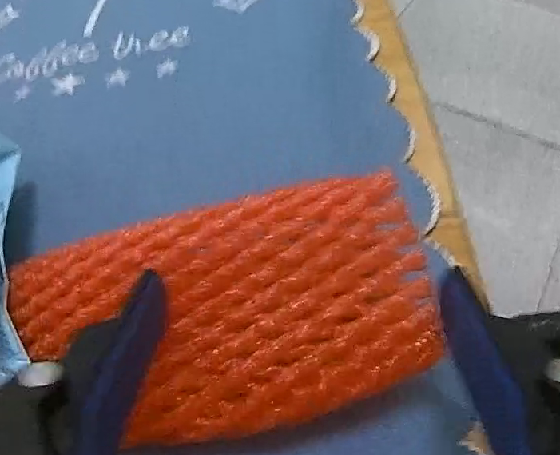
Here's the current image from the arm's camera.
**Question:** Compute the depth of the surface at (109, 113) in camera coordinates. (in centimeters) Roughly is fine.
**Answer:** 22 cm.

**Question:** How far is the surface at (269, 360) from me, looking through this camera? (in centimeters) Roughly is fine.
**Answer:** 11 cm.

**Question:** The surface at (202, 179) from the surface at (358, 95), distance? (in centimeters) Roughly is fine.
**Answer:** 8 cm.

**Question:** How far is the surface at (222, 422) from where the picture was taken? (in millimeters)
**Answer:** 113 mm.

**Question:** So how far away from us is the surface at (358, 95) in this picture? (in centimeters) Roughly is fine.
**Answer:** 21 cm.

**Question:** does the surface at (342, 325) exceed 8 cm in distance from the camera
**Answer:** Yep.

